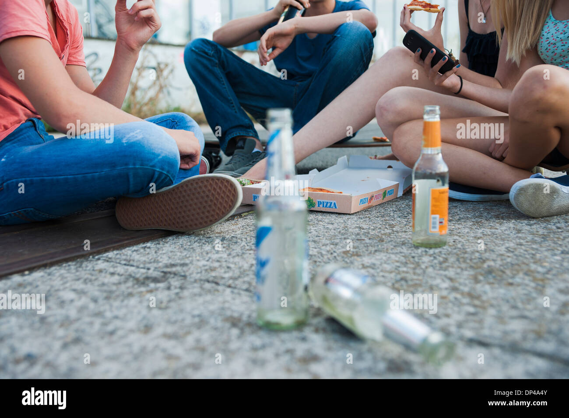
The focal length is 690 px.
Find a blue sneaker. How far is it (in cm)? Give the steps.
Pixel: (474, 193)
Edge pixels: (448, 190), (509, 198)
Apparent size = √((509 - 448)² + (198 - 190)²) = 62 px
Actual size ≈ 12.9 cm
Distance from the camera = focal length × actual size / apparent size = 690 × 12.9 / 62 = 143.6 cm
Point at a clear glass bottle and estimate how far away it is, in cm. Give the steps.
Pixel: (281, 235)
Edge pixels: (279, 110), (282, 329)
Apparent size = √((282 - 279)² + (329 - 110)²) = 219 px
Actual size ≈ 26.5 cm
Distance from the camera = focal length × actual size / apparent size = 690 × 26.5 / 219 = 83.5 cm
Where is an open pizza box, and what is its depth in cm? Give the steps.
Pixel: (350, 182)
Edge pixels: (244, 197), (411, 177)
Apparent size = √((411 - 244)² + (197 - 177)²) = 168 px
Actual size ≈ 37.3 cm
Distance from the camera = focal length × actual size / apparent size = 690 × 37.3 / 168 = 153.2 cm
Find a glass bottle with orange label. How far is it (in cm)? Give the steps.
Pixel: (430, 186)
Edge pixels: (430, 247), (431, 106)
Apparent size = √((431 - 430)² + (247 - 106)²) = 141 px
Actual size ≈ 22.2 cm
Distance from the camera = focal length × actual size / apparent size = 690 × 22.2 / 141 = 108.6 cm
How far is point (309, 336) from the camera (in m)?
0.85
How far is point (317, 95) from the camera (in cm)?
181.9
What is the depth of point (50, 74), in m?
1.06
